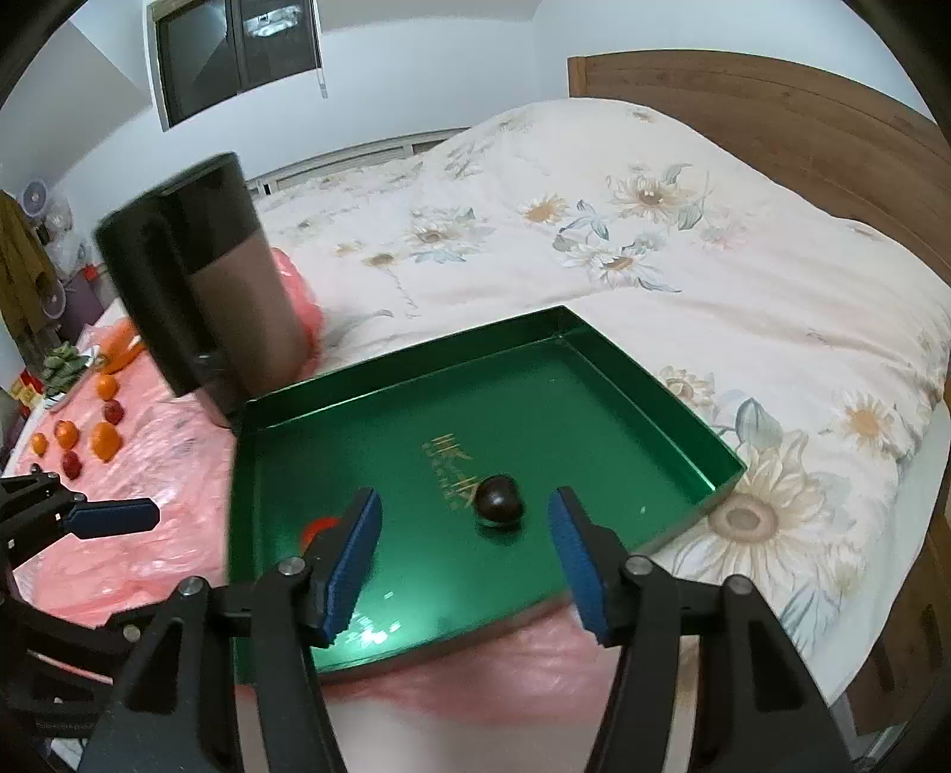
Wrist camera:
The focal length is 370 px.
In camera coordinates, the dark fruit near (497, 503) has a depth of nineteen centimetres.
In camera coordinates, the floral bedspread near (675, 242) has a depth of forty-three centimetres.
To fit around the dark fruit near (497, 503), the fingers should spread three centimetres.
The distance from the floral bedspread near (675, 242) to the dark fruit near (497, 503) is forty-six centimetres.
